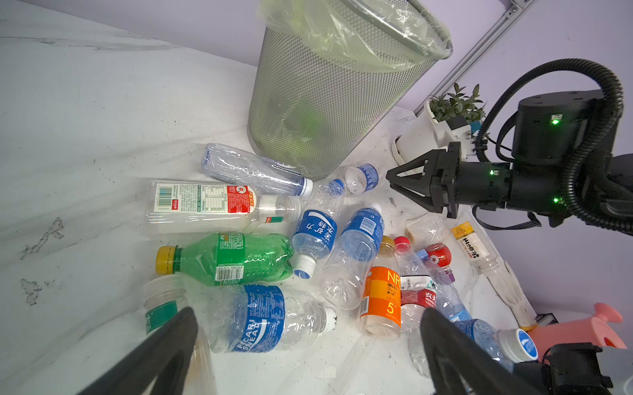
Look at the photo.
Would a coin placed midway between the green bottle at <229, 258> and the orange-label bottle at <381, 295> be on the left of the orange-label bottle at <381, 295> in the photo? Yes
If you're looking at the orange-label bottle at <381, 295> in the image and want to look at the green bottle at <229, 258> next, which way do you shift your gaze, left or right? Left
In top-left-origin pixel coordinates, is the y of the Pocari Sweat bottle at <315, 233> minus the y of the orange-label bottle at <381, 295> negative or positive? Negative
